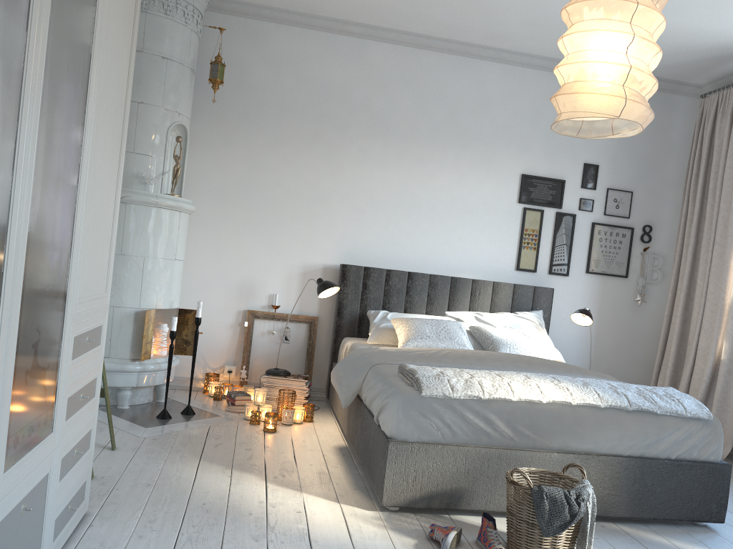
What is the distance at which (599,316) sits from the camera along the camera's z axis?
519 centimetres

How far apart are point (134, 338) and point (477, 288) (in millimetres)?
2469

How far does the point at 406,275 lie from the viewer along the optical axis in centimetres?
474

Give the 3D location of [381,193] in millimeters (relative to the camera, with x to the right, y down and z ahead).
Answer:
(112, -709, 4845)

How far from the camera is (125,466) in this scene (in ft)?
9.55

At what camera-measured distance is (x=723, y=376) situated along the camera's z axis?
4332 millimetres

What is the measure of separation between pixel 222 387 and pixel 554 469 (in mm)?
2458

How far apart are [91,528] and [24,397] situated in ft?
2.07

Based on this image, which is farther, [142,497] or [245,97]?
[245,97]

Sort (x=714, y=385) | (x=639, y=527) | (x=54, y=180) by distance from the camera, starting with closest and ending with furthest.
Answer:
(x=54, y=180) < (x=639, y=527) < (x=714, y=385)

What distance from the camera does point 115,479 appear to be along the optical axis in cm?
274

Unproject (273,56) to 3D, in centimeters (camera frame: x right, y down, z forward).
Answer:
(-68, -169, 467)

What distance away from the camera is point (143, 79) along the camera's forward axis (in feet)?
12.6

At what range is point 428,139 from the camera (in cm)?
489

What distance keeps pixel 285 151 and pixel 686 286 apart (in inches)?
125

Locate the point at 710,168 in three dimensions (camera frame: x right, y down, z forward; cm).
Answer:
(259, -89, 479)

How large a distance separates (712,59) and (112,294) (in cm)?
444

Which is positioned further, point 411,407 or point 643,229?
point 643,229

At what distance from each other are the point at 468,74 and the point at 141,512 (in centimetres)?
390

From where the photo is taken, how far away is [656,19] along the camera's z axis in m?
2.01

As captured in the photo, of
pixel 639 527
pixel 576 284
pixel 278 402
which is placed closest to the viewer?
pixel 639 527

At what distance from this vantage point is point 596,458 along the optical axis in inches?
112

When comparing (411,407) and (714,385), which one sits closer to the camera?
(411,407)
